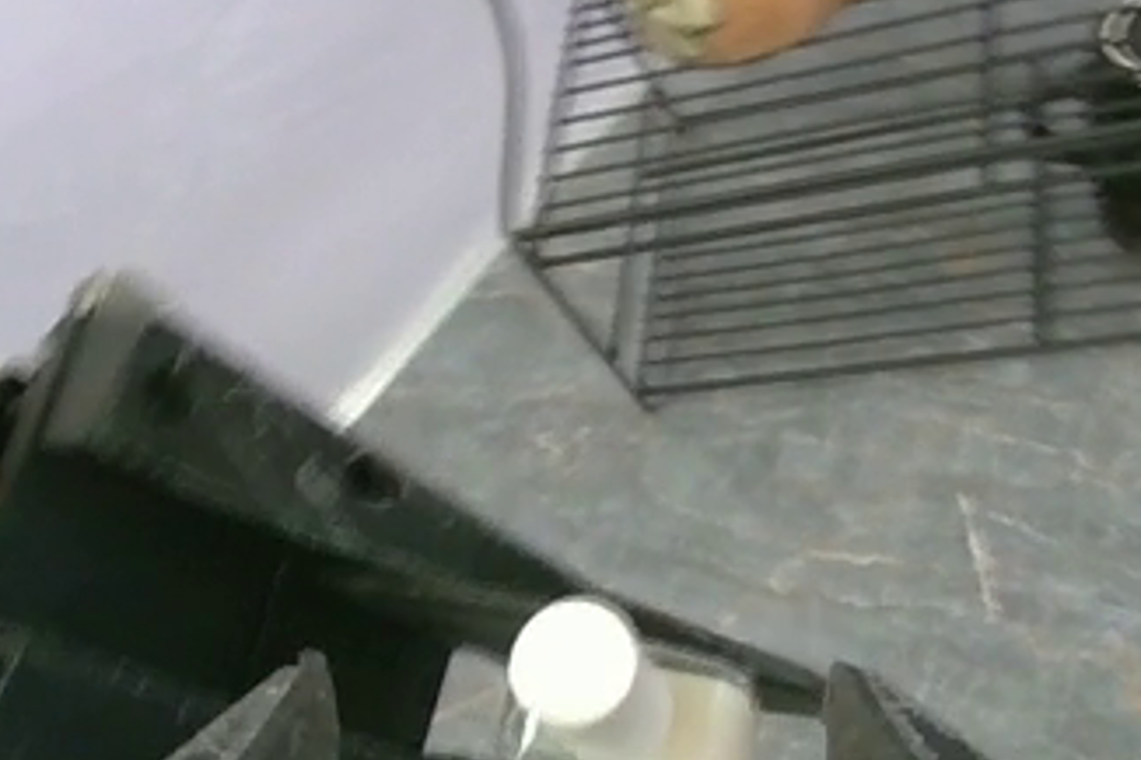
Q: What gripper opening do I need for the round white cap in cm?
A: 1.6 centimetres
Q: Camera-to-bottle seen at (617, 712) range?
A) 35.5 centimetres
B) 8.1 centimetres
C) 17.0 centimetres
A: C) 17.0 centimetres
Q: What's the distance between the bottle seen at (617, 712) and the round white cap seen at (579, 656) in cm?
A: 0.9 centimetres
